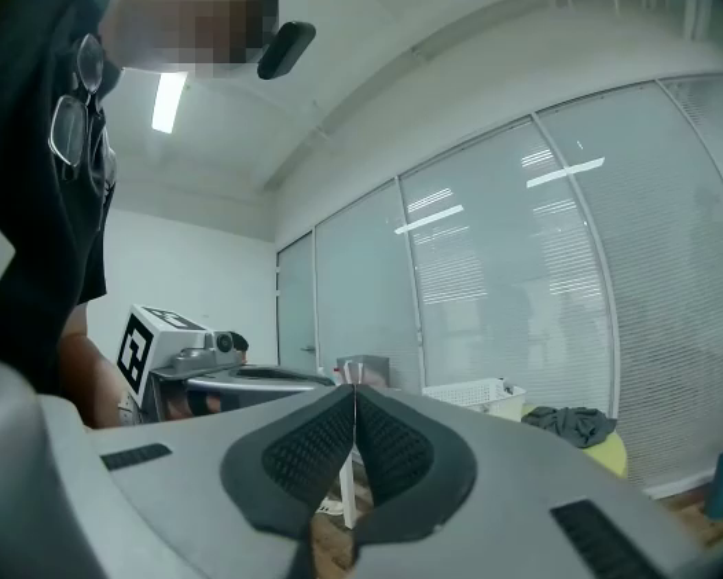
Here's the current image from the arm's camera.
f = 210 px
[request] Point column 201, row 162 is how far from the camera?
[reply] 209 centimetres.
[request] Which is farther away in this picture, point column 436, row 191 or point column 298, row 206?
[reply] Point column 298, row 206.
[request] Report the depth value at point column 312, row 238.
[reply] 225 centimetres.
